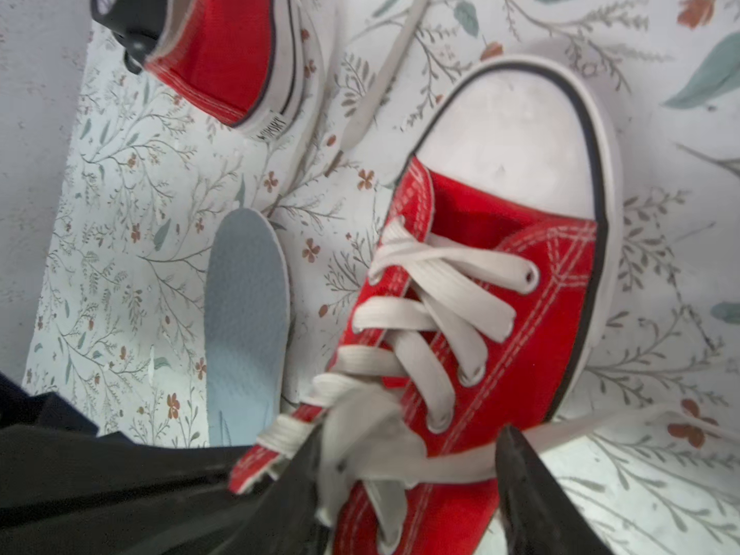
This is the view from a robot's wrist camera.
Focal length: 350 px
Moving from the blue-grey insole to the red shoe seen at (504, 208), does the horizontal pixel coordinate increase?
yes
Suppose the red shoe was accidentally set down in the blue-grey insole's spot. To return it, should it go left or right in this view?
right
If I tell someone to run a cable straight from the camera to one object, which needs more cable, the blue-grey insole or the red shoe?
the blue-grey insole
